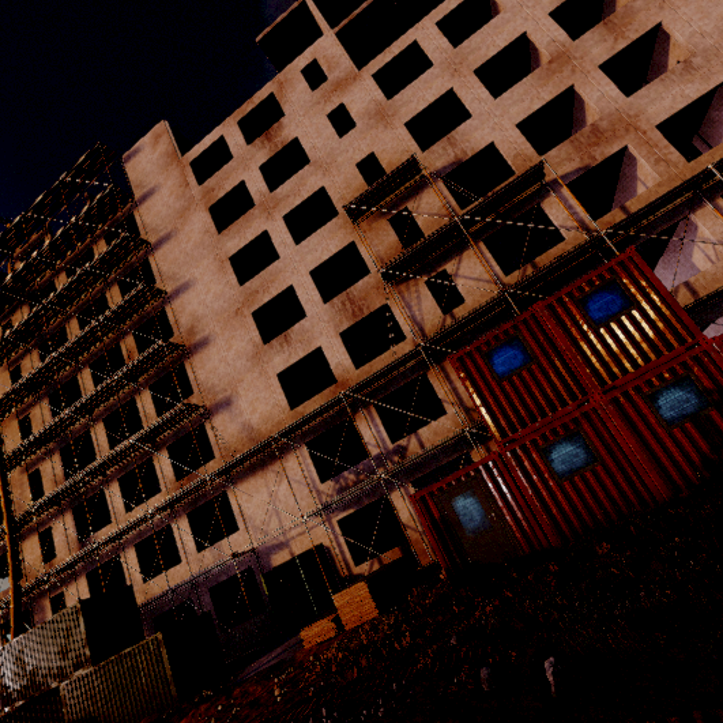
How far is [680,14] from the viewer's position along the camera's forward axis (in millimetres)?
18526

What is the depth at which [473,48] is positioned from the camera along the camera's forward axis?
73.0 feet

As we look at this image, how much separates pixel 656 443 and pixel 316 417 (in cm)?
1441

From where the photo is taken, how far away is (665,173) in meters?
17.4

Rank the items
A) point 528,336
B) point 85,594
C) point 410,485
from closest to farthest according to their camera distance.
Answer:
point 528,336
point 410,485
point 85,594

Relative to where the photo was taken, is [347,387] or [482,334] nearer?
[482,334]

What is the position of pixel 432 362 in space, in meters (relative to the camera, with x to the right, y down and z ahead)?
(3.22, 0.12, 19.56)

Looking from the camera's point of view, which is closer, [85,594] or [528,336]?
[528,336]

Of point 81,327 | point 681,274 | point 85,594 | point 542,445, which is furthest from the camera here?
point 81,327

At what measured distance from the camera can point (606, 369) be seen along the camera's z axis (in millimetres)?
9553

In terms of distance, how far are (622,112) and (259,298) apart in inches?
748

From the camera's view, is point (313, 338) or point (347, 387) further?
point (313, 338)

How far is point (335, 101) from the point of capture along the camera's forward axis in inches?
989

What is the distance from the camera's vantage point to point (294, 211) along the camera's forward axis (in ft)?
82.0

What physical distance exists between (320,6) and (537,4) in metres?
14.2

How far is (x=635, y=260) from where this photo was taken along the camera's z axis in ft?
32.2

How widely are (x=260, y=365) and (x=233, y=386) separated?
1.97 meters

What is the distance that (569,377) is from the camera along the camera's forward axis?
32.3ft

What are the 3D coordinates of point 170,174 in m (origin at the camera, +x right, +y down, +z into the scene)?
(-12.27, -11.95, 29.42)

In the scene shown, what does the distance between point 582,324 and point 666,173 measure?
12.2 meters

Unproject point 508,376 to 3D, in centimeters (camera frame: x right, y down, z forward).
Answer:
(357, 39, 1040)

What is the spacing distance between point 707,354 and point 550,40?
18.9 metres

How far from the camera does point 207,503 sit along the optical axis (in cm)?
2515
